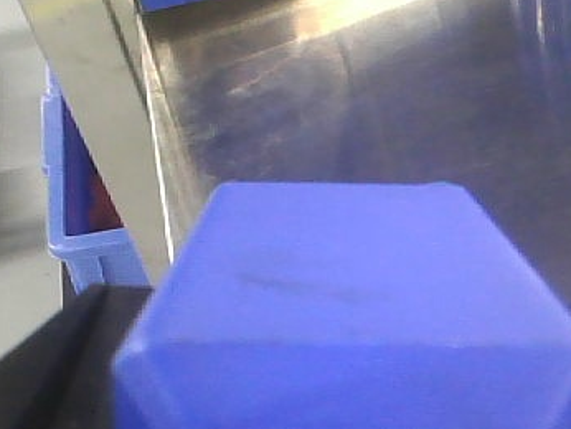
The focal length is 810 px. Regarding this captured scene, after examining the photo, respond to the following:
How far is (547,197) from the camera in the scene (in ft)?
1.224

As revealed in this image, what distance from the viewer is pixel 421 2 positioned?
0.479 metres

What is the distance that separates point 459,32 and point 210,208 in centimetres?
37.9

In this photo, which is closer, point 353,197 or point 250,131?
point 353,197

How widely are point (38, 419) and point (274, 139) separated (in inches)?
13.49

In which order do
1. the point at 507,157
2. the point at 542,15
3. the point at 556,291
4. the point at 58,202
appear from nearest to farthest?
1. the point at 556,291
2. the point at 507,157
3. the point at 542,15
4. the point at 58,202

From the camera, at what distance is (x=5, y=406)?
0.267 feet

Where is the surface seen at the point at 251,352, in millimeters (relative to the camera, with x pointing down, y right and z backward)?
(12, -3, -73)

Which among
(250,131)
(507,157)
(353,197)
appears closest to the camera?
(353,197)

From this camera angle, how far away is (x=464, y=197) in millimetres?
114

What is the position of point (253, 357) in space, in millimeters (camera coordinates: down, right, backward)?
(12, -3, -73)

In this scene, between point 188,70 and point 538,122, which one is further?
point 188,70

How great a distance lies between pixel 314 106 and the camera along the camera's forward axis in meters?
0.430

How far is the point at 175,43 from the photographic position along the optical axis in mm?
478

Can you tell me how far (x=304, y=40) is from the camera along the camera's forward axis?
0.467 m

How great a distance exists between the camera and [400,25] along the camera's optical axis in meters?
0.467

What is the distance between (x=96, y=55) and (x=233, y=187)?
1.374 feet

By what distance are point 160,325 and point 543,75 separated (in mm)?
391

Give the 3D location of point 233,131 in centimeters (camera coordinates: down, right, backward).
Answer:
(-4.4, -2.7, -42.6)

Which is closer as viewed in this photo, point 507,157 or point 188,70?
point 507,157

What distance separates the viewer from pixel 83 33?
1.630 feet

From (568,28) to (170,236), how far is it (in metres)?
0.251
